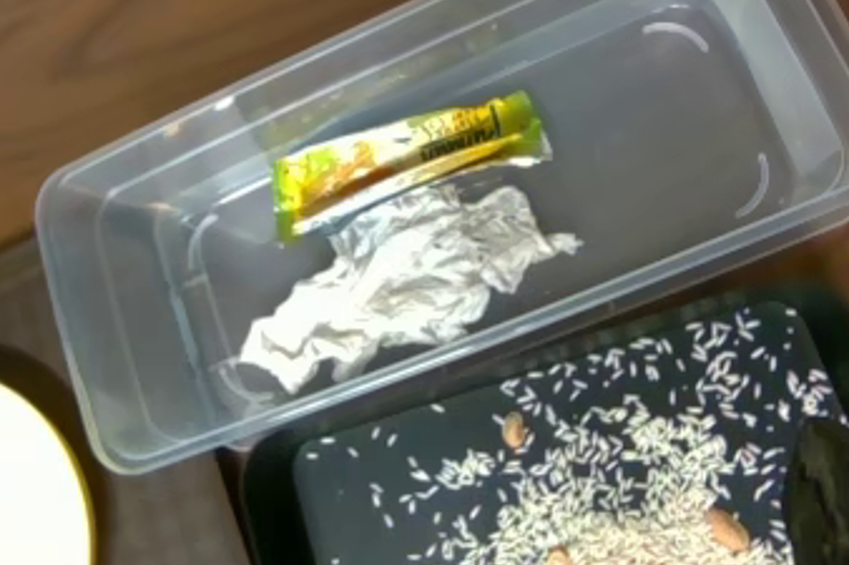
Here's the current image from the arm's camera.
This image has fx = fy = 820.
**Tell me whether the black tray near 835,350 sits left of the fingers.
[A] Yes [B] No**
[B] No

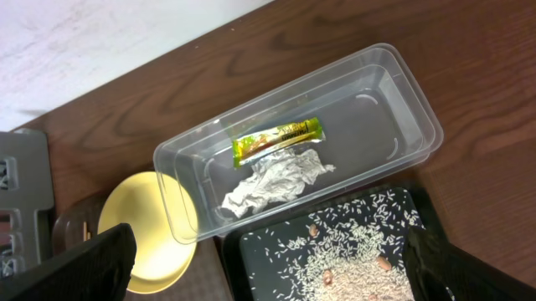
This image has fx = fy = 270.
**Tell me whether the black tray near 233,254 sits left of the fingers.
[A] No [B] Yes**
[B] Yes

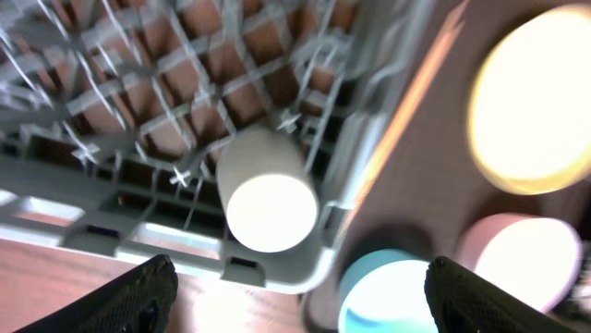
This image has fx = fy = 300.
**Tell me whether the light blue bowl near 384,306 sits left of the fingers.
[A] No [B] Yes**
[A] No

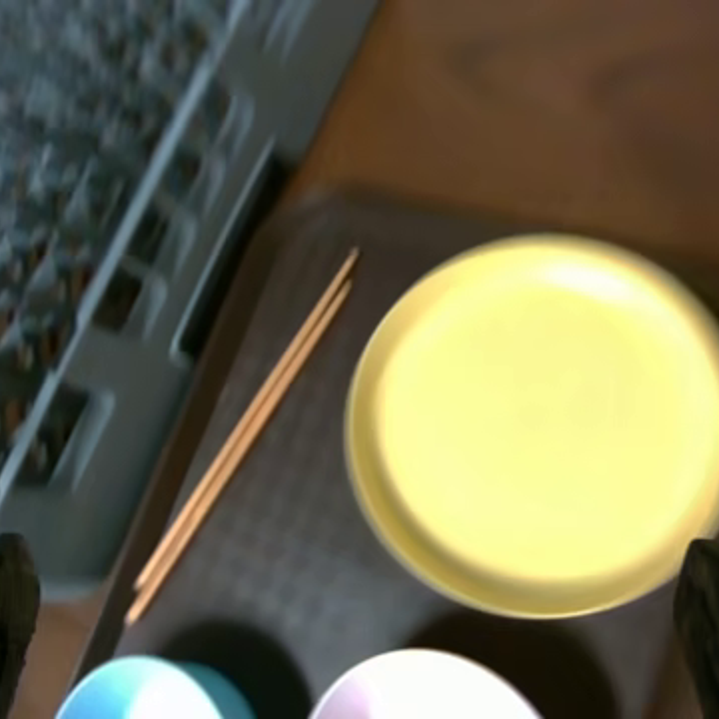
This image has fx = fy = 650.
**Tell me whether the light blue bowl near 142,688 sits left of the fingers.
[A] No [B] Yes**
[B] Yes

